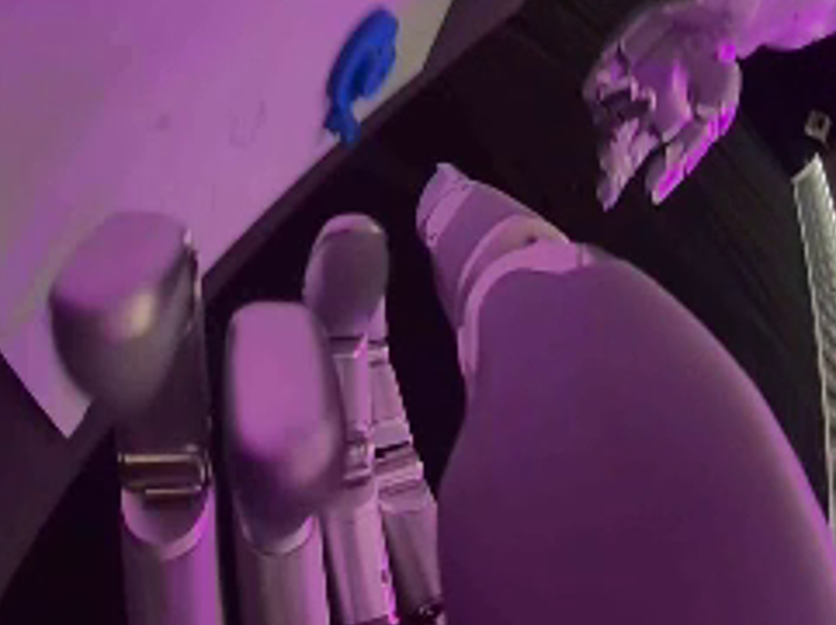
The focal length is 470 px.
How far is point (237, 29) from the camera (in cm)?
16.0
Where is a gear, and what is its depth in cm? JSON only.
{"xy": [362, 71], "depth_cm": 28.8}
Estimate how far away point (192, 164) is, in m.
0.191
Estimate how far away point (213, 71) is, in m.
0.163
